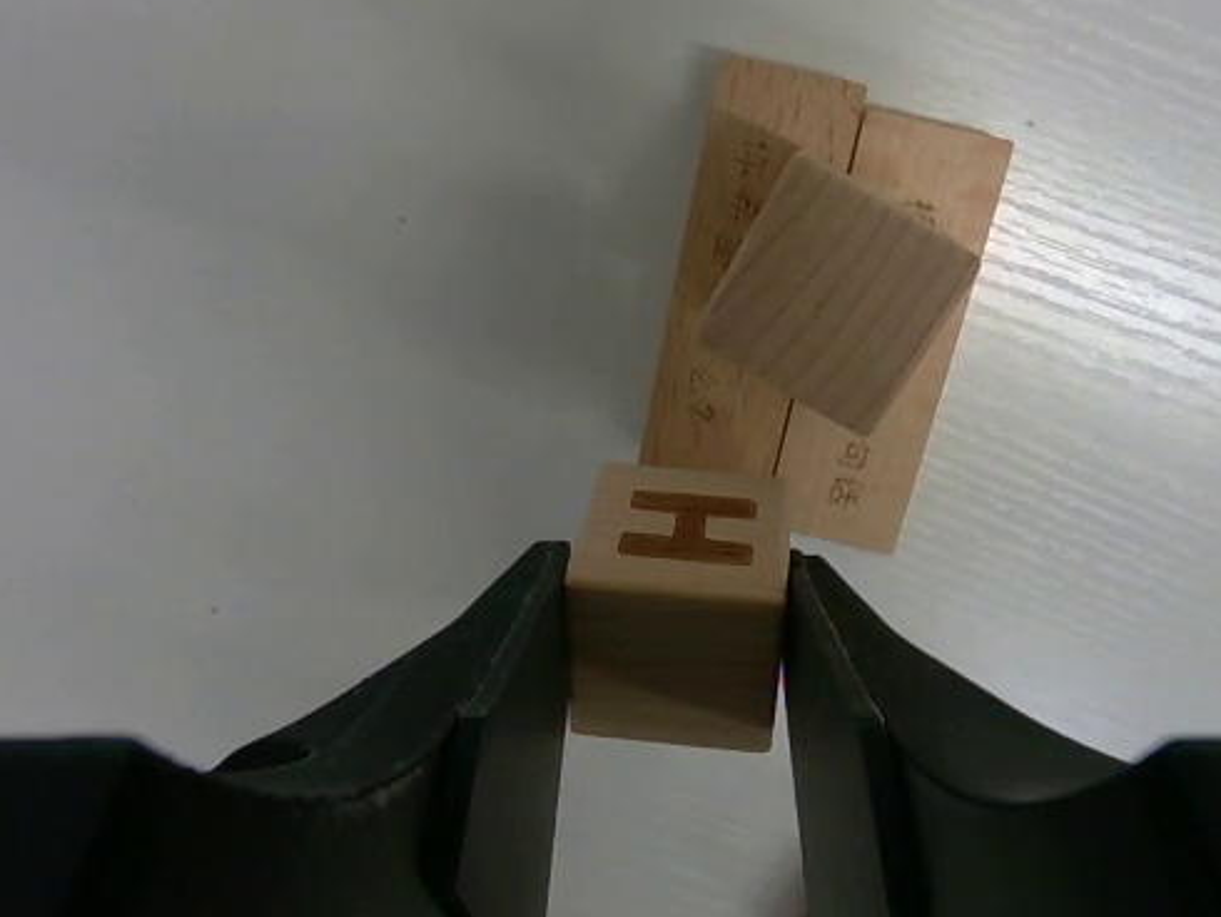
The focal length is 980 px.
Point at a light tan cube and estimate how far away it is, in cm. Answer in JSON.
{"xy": [676, 594], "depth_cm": 12.4}
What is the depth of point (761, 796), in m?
0.213
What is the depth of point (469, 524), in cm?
20.0
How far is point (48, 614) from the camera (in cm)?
21.7
